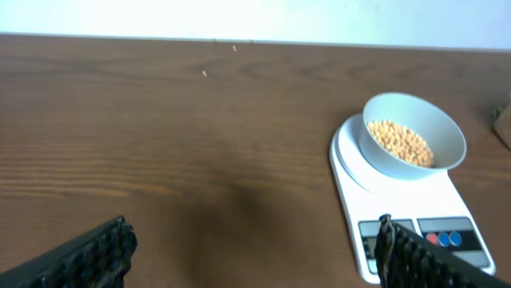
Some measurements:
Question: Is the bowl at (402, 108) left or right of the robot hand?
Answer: Right.

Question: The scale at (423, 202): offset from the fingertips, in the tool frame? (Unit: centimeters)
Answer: Right: 20.1 cm, down: 12.8 cm, forward: 17.9 cm.

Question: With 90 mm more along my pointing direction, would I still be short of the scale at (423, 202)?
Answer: Yes.

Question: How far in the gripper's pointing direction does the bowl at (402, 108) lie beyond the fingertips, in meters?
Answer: 0.261 m.

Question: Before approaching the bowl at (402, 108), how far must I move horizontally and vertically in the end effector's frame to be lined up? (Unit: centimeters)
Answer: Right: 19.3 cm, down: 3.6 cm.

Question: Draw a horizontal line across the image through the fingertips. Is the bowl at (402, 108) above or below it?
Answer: Above.

